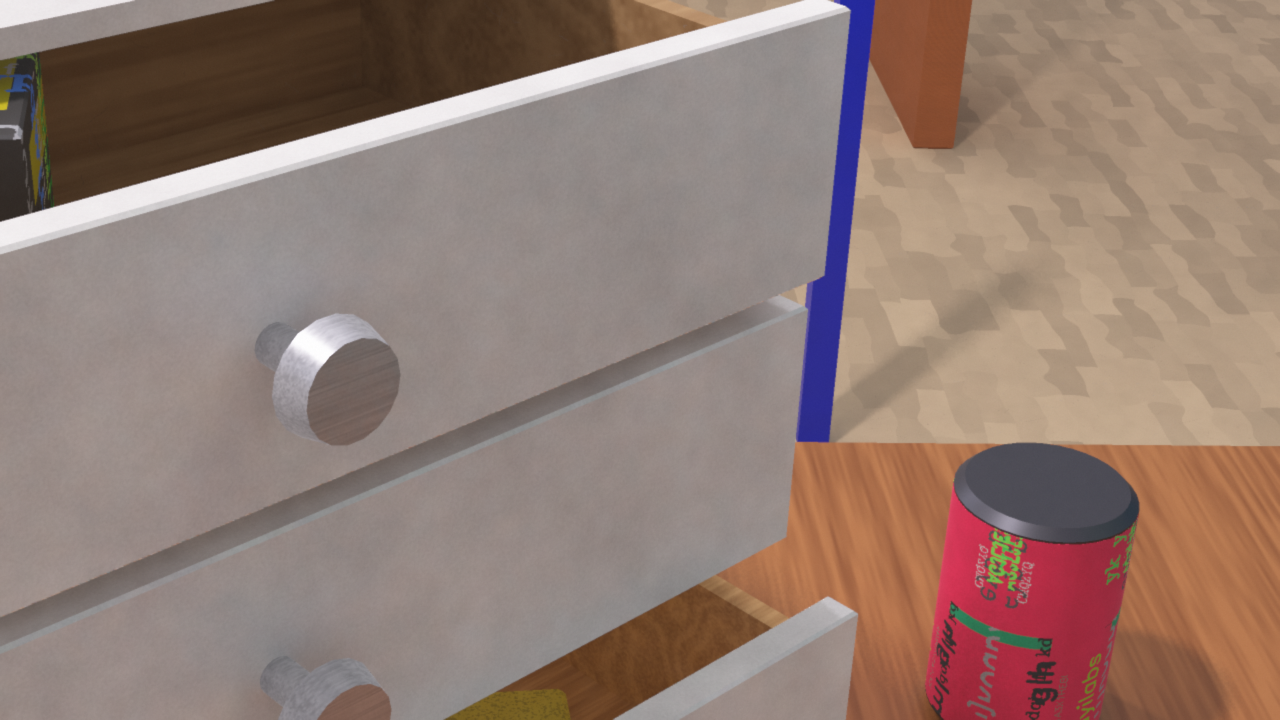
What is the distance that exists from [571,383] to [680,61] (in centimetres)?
9.2

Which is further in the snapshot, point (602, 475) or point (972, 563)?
point (972, 563)

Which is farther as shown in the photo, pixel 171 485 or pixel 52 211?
pixel 171 485

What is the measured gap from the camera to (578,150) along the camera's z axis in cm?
46.9

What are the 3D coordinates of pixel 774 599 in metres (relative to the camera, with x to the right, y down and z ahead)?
(0.062, 0.110, 0.909)

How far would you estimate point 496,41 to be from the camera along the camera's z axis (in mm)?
617

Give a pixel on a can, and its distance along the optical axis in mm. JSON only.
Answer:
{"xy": [1030, 585], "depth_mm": 776}

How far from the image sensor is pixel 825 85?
1.734 ft

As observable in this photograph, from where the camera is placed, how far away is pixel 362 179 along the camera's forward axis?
1.393ft

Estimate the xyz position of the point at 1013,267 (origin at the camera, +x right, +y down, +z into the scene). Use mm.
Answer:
(533, -132, 2829)

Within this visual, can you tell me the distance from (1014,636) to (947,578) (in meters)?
0.037

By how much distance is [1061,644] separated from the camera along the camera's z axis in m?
0.788

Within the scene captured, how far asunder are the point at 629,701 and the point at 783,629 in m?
0.107

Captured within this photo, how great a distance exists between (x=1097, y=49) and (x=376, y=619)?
3.424 meters

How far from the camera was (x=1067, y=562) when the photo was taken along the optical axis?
0.770 metres

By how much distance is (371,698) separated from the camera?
45.2cm

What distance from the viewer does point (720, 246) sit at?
1.711 feet

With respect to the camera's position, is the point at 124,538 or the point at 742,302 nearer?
the point at 124,538
